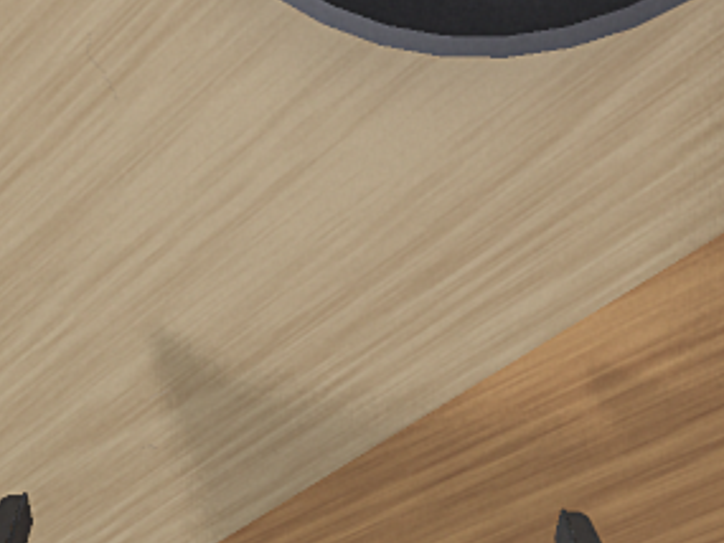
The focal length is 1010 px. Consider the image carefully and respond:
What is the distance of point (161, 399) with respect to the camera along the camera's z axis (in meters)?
0.207

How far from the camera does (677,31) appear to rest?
161mm

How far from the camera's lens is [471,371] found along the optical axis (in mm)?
195

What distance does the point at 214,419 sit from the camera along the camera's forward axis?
0.208 m
